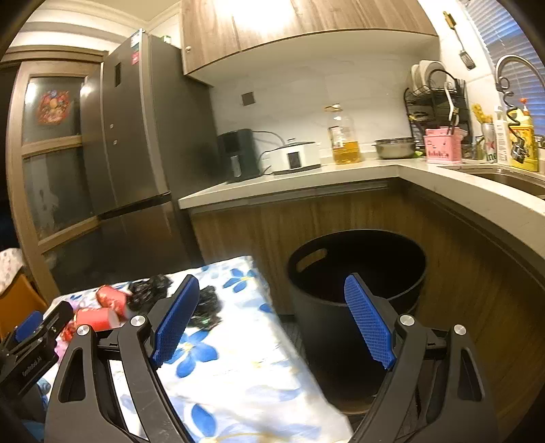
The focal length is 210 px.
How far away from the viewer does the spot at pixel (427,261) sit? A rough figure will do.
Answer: 23 centimeters
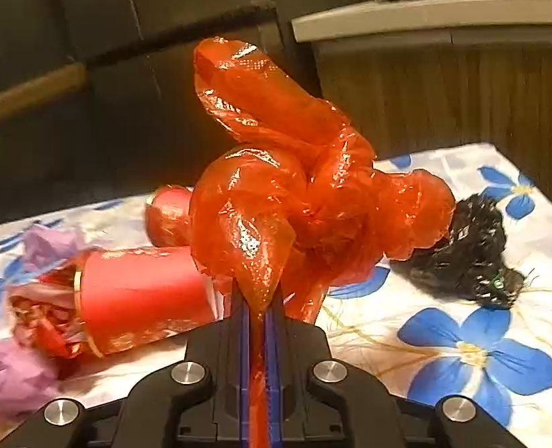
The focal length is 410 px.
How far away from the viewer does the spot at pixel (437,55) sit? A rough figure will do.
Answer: 72 centimeters
